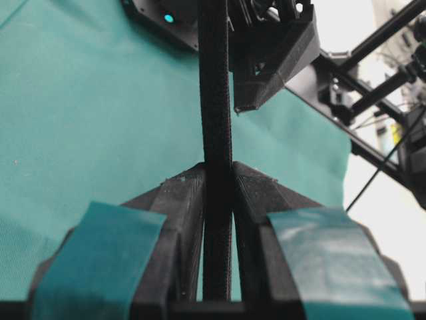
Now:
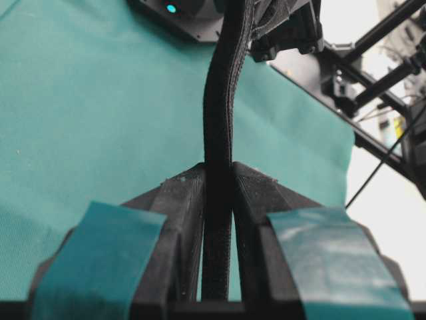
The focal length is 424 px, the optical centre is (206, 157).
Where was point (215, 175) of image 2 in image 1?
moved
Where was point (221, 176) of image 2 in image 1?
moved
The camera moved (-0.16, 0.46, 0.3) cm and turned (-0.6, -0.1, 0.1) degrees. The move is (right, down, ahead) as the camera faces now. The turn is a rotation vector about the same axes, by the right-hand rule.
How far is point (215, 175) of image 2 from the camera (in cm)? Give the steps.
Match in image 1: it moved, so can't triangulate
Depth ~ 14.7 cm
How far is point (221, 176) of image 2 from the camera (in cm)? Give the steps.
Match in image 1: it moved, so can't triangulate
Depth ~ 14.7 cm
